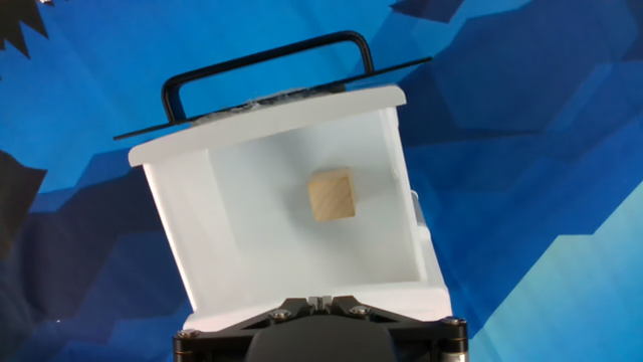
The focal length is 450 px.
Operator: Please tell me whether the surface at (72, 260) or the surface at (319, 226) is farther from the camera.
1) the surface at (319, 226) 2) the surface at (72, 260)
Robot: 2) the surface at (72, 260)
Operator: How far away does the surface at (488, 195) sit from the point where this was shot?
1) 0.451 m 2) 2.840 m 3) 0.833 m 4) 1.538 m
Robot: 1) 0.451 m
Operator: How far off is the surface at (269, 240) from whoever took this picture?
1) 0.218 m 2) 0.371 m
Robot: 2) 0.371 m
Operator: How far into the scene is the surface at (557, 153), counting from the camera?
1) 0.233 m 2) 0.126 m 3) 0.802 m 4) 0.433 m
Robot: 4) 0.433 m
Operator: What depth would a depth sensor at the camera report for the surface at (106, 102)?
1) 0.461 m 2) 0.927 m 3) 0.653 m
Robot: 1) 0.461 m
Operator: So how far is the surface at (22, 162) from the surface at (319, 226)?
1) 0.350 m 2) 1.215 m 3) 0.803 m 4) 0.530 m
Robot: 1) 0.350 m
Operator: How far is the surface at (22, 162) from where the picture was taken?
1) 0.490 m 2) 0.240 m
Robot: 1) 0.490 m
